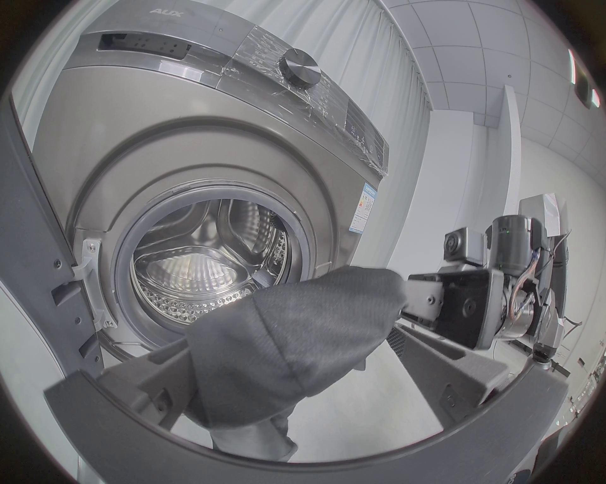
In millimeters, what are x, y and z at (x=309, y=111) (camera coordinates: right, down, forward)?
(10, -180, 190)

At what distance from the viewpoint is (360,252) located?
62.88 inches

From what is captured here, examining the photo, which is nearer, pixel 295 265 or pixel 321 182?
pixel 321 182

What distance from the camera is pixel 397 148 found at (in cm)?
137.3

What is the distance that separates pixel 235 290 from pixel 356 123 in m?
0.602

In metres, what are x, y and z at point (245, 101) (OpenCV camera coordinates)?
(-0.065, -0.159, 0.144)

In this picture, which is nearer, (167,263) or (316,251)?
(316,251)

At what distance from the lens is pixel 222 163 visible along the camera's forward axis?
17.1 centimetres

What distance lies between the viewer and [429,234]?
1894 mm

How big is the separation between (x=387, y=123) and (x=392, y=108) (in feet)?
0.716

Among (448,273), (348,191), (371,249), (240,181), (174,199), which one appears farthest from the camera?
(371,249)

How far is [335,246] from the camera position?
0.351m

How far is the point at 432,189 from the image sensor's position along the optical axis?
1847mm

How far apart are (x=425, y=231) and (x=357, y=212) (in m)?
2.225

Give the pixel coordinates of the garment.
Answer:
(296, 341)

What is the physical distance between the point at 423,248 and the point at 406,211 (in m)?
0.568

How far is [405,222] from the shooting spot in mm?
2114

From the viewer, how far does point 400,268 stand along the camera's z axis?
7.035ft
